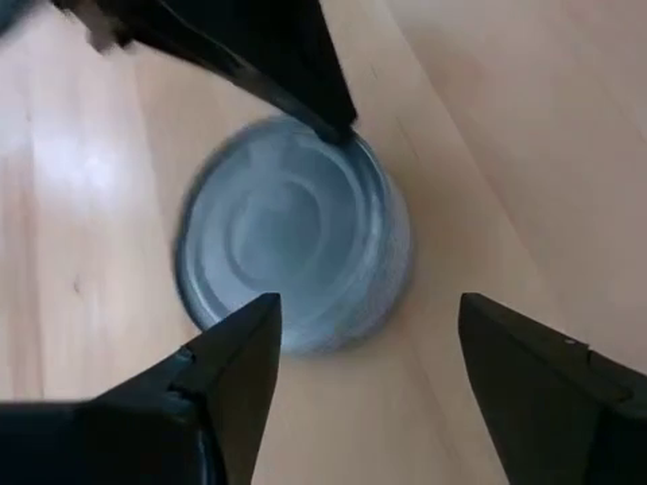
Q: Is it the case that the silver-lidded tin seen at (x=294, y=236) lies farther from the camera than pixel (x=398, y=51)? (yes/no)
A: No.
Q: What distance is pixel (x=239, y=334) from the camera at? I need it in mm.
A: ~81 mm.
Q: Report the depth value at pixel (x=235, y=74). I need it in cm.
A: ~12.9 cm.
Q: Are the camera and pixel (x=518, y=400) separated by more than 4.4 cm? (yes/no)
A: Yes.
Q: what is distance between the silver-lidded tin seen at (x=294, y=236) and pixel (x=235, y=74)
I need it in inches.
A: ~2.2 in.
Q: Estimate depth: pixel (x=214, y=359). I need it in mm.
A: ~72 mm.
